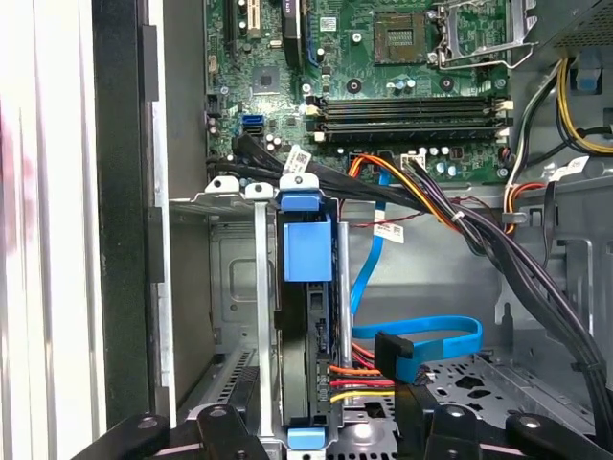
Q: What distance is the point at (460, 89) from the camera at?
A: About 0.307 m.
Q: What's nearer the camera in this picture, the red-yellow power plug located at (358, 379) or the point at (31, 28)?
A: The red-yellow power plug located at (358, 379).
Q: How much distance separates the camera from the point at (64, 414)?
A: About 0.334 m.
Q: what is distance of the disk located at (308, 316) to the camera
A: About 0.174 m.
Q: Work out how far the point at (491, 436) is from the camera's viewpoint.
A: About 0.105 m.
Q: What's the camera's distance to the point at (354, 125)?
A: About 0.301 m.
